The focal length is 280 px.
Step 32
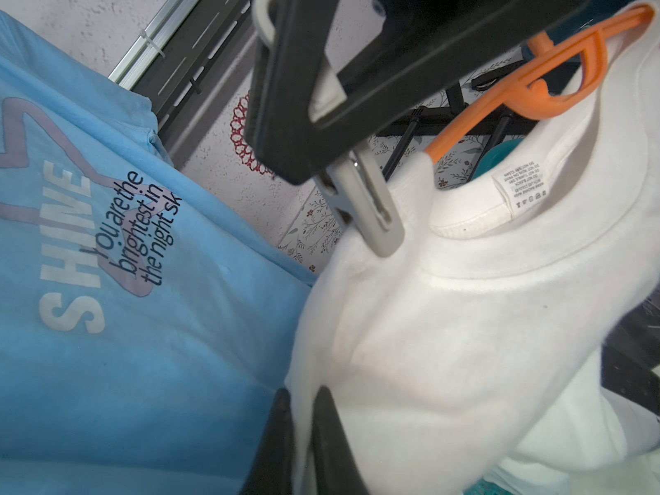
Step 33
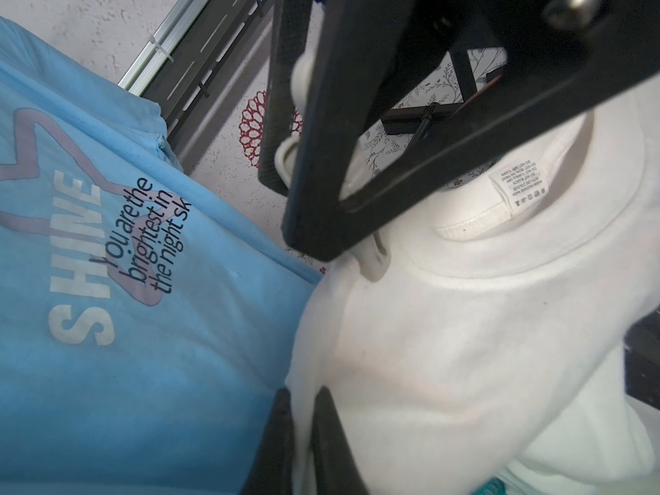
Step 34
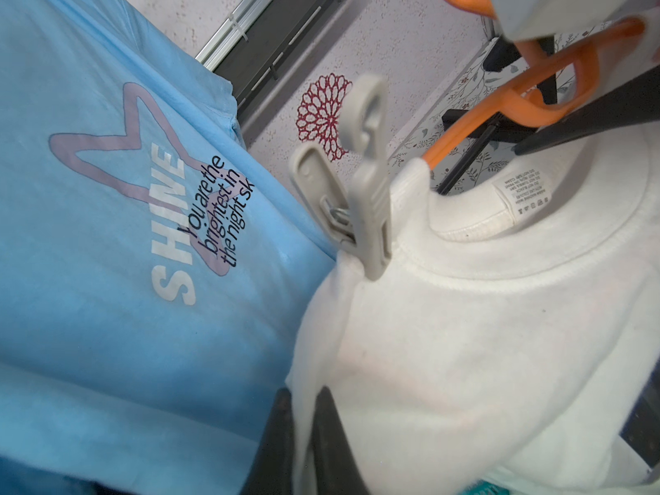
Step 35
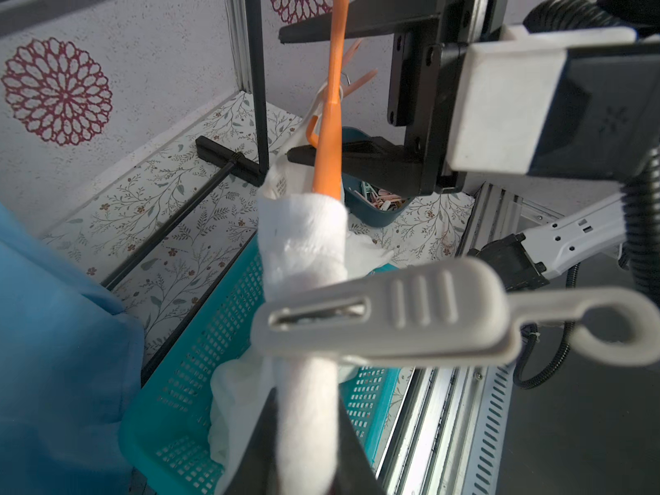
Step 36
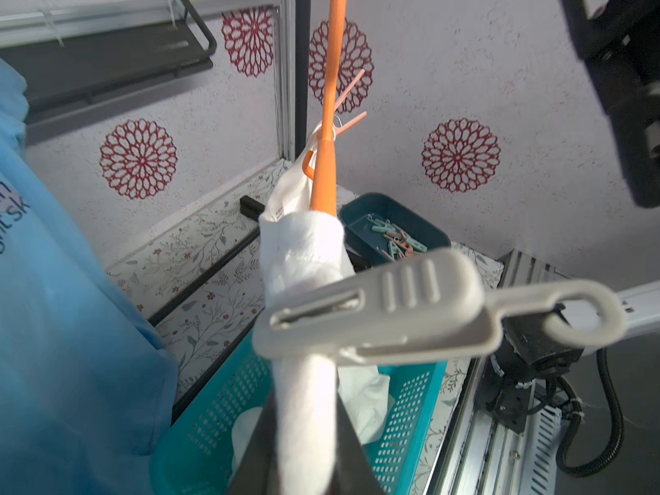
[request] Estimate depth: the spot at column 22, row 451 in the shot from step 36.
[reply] 7.1 in.
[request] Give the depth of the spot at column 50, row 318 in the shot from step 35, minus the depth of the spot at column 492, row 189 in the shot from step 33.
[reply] 5.2 in.
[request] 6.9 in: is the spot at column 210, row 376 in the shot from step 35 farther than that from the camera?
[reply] Yes.
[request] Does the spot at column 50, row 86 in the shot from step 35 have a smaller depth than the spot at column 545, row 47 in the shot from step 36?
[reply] Yes.
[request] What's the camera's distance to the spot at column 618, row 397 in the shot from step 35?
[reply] 19.2 in.
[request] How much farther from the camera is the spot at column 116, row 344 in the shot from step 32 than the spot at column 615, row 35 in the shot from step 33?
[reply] 4.0 in.
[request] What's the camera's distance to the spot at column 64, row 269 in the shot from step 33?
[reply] 5.8 in.
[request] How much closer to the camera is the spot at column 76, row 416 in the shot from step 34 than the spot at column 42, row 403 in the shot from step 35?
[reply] 6.0 in.
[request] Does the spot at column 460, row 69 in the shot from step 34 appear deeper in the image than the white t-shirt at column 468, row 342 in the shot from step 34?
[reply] Yes.
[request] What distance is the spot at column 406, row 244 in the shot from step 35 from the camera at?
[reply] 23.4 in.
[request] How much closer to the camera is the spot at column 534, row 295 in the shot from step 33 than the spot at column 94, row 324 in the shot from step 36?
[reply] 7.3 in.
